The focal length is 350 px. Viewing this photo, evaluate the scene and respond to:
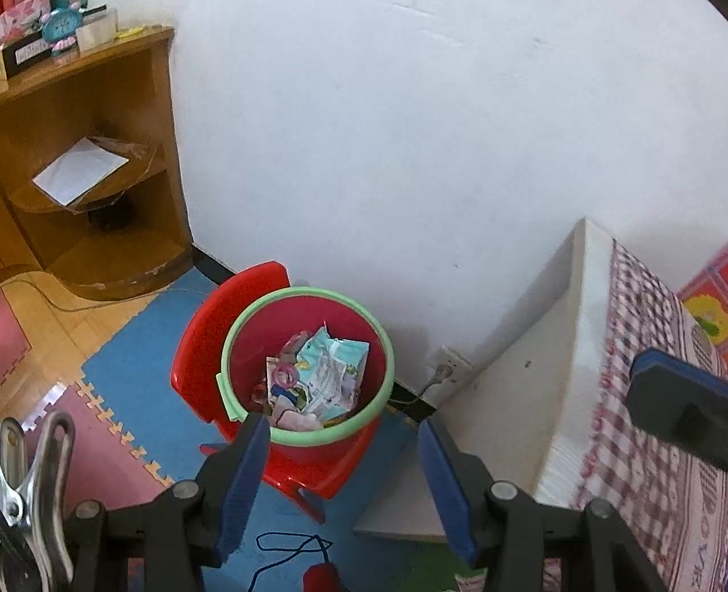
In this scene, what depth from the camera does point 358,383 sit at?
538 millimetres

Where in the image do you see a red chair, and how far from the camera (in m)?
(203, 343), 0.473 m

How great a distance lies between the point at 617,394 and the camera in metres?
0.21

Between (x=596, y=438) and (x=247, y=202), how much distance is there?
754 mm

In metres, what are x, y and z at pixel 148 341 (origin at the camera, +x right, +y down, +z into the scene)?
(-0.646, 0.123, 0.899)

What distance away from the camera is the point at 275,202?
0.69m

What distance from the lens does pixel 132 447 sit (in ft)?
2.34

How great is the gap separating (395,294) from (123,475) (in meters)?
0.83

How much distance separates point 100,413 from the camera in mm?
735

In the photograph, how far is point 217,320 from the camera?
495 millimetres

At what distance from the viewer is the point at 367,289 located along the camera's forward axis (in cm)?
71.6

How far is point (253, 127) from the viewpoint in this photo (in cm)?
57.9

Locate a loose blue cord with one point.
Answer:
(277, 564)

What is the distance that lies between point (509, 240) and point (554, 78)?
247 mm

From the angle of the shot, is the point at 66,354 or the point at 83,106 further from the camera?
the point at 66,354

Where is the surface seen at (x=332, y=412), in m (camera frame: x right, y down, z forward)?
(-0.048, 0.181, 0.518)

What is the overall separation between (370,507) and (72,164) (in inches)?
48.01

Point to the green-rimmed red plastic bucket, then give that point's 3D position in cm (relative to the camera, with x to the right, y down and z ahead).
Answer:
(243,343), at (-18.5, 7.0, 50.8)

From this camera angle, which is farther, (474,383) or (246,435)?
(474,383)

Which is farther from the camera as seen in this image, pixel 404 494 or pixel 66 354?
pixel 66 354
